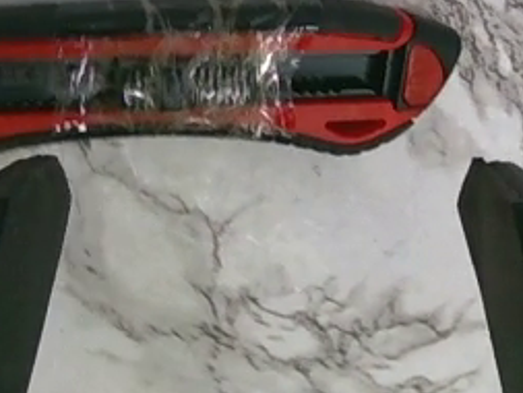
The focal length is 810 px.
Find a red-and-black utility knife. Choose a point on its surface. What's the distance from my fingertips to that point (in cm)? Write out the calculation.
Where the fingertips would meet: pixel (265, 179), depth ≈ 14.9 cm
Red-and-black utility knife: pixel (329, 75), depth ≈ 20.0 cm
Ahead = object depth - fingertip depth = 20.0 - 14.9 = 5.1 cm
Right of the fingertips ≈ 1.3 cm
Down from the fingertips ≈ -1.9 cm
Distance = √(ahead² + right² + down²) = √(5.1² + 1.3² + (-1.9)²) = 5.6 cm
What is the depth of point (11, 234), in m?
0.12
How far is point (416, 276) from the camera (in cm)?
25.8
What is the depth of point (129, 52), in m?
0.18
